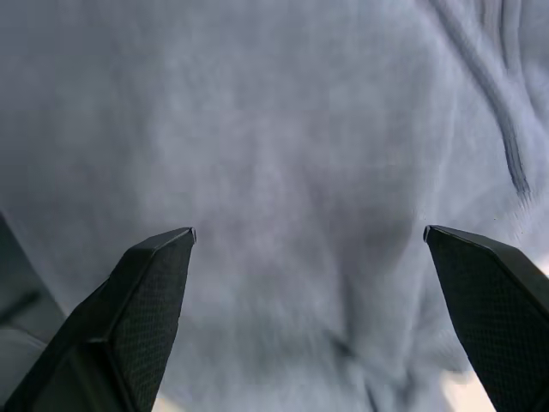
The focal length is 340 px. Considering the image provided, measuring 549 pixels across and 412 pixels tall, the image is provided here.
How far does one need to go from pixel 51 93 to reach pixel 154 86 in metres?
0.031

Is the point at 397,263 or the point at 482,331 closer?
the point at 482,331

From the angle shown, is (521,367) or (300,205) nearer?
(521,367)

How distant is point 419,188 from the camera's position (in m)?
0.107

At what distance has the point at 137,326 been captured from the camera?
6.4 centimetres

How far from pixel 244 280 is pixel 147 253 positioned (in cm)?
4.4

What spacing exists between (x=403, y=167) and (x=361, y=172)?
0.013 metres

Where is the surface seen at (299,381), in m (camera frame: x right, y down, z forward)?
(0.011, 0.063, 0.120)

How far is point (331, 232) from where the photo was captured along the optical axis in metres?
0.111

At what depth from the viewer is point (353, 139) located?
0.104 metres

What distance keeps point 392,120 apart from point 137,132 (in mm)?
77

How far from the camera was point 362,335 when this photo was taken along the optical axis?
0.400ft

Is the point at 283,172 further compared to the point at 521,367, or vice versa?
the point at 283,172

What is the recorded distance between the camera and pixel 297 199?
0.357 ft

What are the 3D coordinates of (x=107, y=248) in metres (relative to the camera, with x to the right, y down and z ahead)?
(-0.051, 0.014, 0.106)

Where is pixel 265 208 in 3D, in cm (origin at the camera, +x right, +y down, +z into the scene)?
(-0.1, 0.1, 10.9)

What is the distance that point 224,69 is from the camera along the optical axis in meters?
0.100

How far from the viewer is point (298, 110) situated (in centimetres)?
10.3

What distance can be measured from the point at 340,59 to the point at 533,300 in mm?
76

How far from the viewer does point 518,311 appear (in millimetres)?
63
